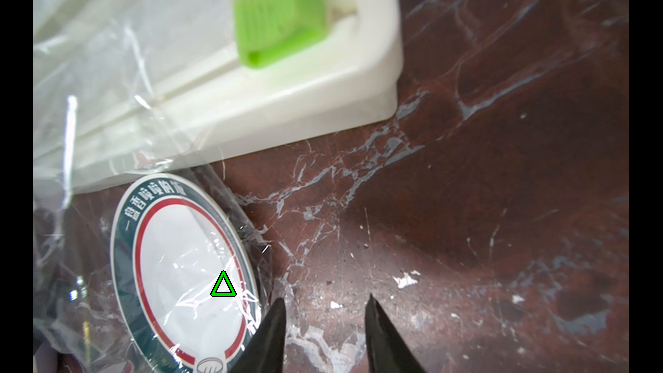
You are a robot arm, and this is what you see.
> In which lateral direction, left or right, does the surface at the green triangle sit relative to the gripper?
left
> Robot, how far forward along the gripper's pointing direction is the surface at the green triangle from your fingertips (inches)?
2.3 in
